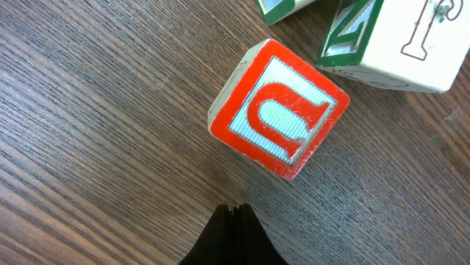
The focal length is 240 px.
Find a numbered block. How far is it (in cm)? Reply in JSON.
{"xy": [280, 105], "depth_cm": 6.5}
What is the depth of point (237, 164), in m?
0.100
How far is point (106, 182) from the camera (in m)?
0.096
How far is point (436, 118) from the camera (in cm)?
10.5
